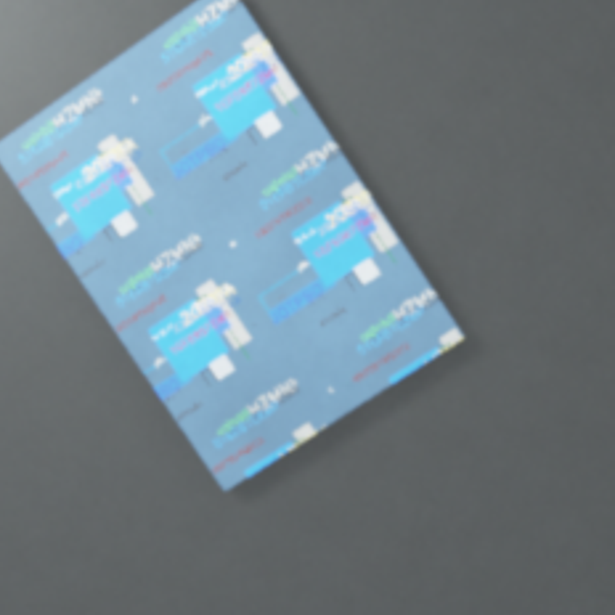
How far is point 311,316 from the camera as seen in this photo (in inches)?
14.25

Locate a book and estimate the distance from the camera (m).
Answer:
[226, 237], 0.357 m

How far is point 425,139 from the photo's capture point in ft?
1.19

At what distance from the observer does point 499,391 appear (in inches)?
14.86

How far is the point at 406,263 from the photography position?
0.36 metres

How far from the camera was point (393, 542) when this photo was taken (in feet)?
1.26

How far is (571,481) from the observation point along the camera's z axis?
38.3 centimetres

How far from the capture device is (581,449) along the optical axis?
382 mm
